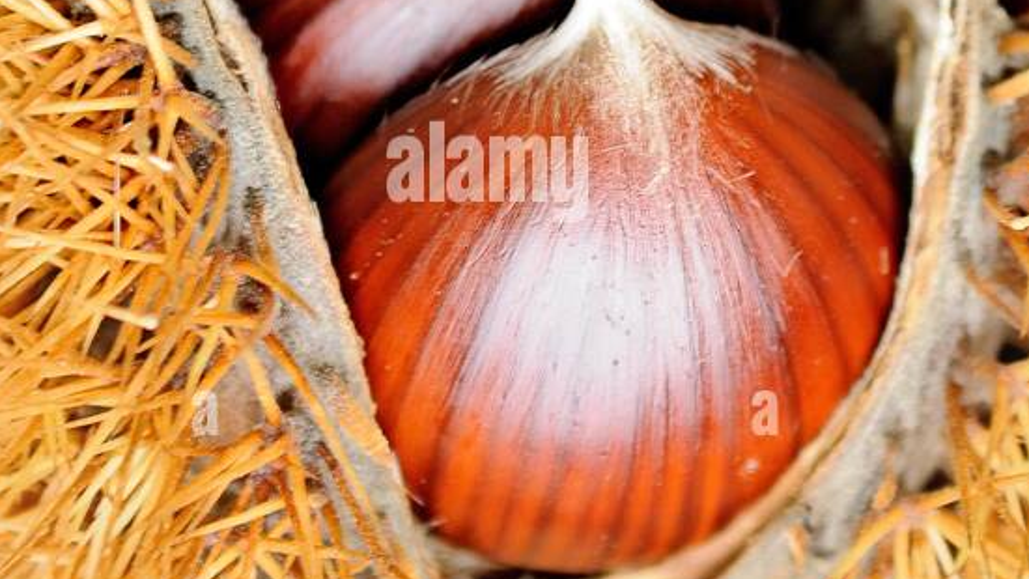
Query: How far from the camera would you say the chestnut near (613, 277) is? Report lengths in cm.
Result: Estimated at 14.8 cm.
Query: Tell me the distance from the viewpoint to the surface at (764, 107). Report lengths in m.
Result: 0.151 m from the camera.
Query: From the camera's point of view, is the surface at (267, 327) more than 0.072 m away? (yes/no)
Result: yes
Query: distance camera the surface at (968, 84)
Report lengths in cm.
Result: 15.8 cm.
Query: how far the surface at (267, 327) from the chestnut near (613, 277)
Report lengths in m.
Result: About 0.018 m, straight-line.
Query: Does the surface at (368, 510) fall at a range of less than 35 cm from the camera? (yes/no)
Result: yes
